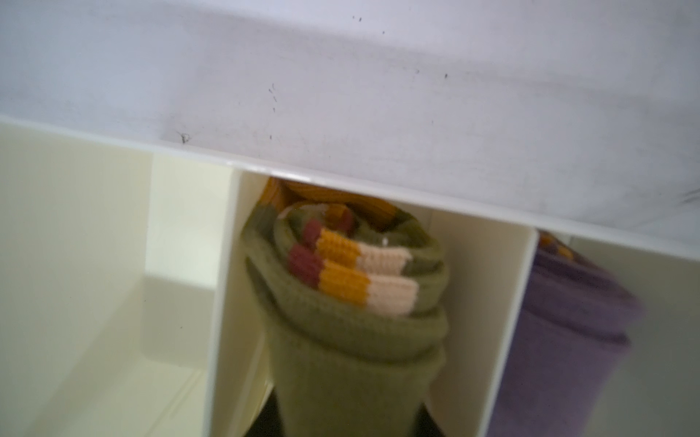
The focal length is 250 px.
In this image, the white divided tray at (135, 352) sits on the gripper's left.
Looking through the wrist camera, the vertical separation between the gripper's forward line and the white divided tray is 4.3 cm down.
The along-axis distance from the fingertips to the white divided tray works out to 2.8 cm.
